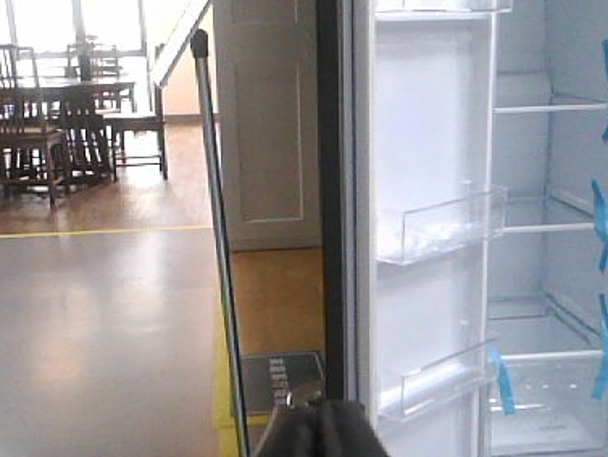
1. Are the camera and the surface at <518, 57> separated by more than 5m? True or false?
false
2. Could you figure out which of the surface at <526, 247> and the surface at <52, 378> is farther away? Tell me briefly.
The surface at <52, 378> is deeper.
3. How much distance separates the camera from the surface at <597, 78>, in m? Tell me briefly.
I'd estimate 1.73m.
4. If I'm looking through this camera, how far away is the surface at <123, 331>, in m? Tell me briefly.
It's 2.91m away.
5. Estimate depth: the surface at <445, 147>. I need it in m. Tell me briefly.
Looks like 1.39m.
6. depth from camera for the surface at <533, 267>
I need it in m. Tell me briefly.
Looks like 2.01m.
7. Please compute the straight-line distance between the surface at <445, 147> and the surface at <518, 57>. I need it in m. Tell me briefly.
Roughly 0.72m.
